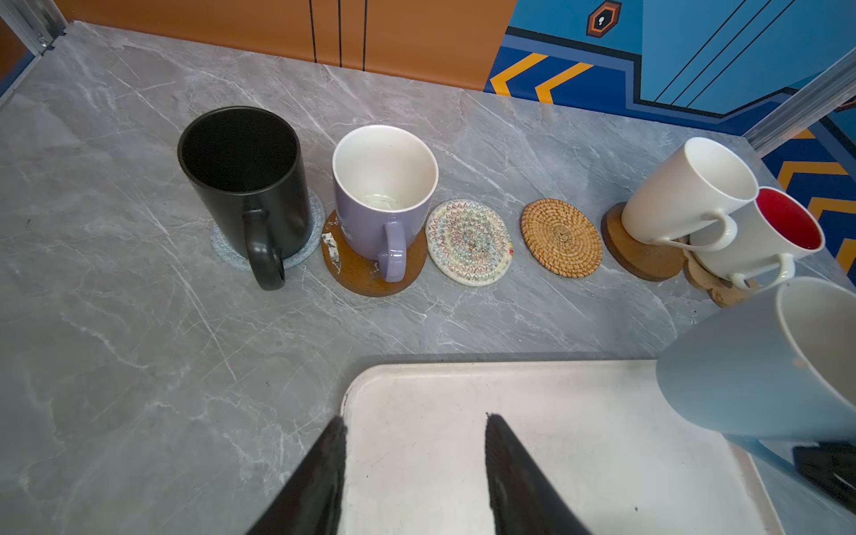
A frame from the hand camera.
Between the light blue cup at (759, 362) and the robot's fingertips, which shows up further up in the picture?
the light blue cup at (759, 362)
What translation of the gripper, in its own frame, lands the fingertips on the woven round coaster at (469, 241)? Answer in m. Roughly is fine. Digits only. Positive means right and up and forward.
(0.06, -0.05, 0.25)
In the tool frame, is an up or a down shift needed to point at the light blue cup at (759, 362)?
down
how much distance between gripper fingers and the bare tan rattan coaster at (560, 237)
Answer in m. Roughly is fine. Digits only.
0.34
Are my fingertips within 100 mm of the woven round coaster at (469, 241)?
nope
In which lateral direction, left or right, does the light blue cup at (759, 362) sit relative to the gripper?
right
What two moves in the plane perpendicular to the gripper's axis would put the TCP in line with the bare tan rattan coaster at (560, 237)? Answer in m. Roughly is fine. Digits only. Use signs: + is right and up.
(0.18, -0.05)
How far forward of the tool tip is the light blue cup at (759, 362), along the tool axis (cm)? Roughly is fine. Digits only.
7
